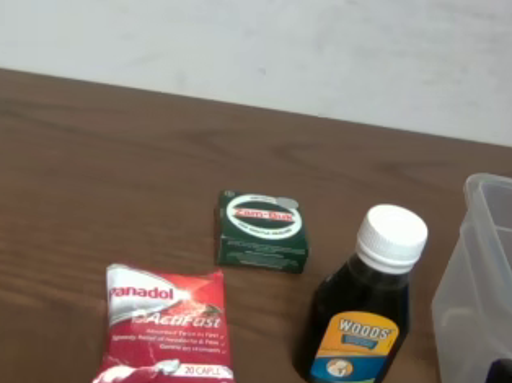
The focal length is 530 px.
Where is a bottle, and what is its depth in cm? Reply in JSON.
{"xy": [356, 330], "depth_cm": 26.7}
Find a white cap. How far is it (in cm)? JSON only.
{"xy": [393, 233], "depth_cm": 23.9}
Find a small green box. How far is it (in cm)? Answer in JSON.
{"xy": [263, 237], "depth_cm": 36.8}
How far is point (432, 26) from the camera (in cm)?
54.7
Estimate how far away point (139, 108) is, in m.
0.571
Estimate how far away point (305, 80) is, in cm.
59.0
